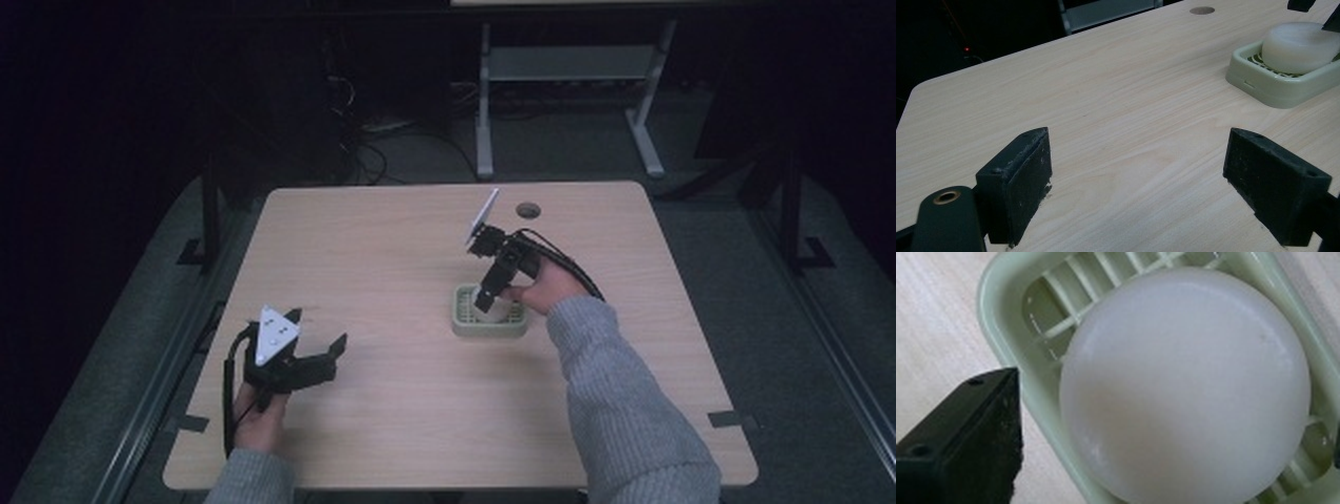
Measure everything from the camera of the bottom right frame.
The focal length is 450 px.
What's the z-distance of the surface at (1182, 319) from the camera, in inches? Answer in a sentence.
Relative to the camera, the surface at (1182, 319) sits at a depth of 4.3 inches.
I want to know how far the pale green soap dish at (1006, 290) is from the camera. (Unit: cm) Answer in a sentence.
The camera sees the pale green soap dish at (1006, 290) at a depth of 13.7 centimeters.
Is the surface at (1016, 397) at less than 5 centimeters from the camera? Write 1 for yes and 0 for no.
0
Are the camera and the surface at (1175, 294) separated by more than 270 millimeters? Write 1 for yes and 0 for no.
0
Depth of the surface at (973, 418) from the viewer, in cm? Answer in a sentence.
The range from the camera to the surface at (973, 418) is 7.7 centimeters.
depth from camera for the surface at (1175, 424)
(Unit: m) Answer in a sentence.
Seen from the camera, the surface at (1175, 424) lies at a depth of 0.112 meters.
